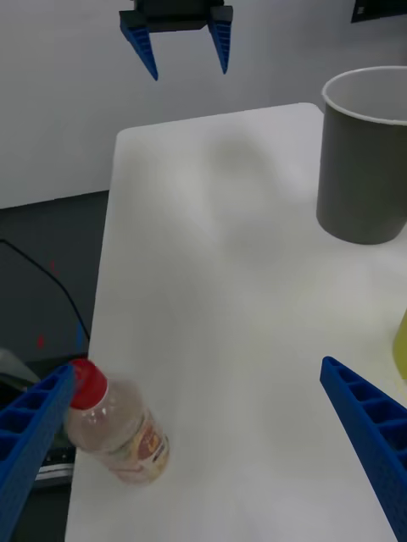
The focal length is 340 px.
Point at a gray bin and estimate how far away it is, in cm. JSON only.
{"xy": [363, 162], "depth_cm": 47.6}
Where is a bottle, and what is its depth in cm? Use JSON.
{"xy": [114, 428], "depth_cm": 26.3}
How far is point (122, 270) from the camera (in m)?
0.599
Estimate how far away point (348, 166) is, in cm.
49.9
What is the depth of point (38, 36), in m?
1.468
